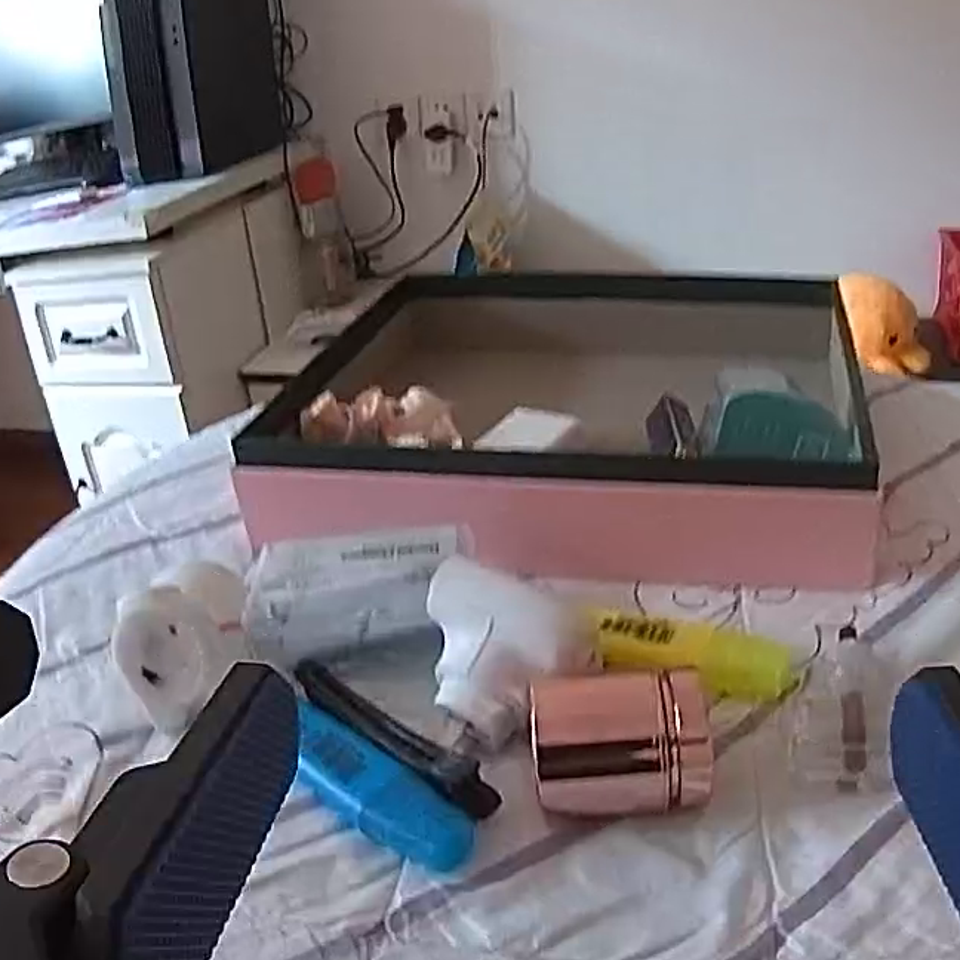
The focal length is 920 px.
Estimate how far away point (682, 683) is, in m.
0.26
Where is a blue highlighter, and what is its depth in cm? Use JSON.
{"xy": [347, 774], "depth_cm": 26.3}
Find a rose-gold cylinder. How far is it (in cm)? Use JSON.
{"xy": [625, 740], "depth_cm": 24.9}
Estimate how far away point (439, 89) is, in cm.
146.9
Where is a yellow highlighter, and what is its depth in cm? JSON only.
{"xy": [734, 660], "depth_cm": 30.6}
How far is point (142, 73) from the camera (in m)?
1.19
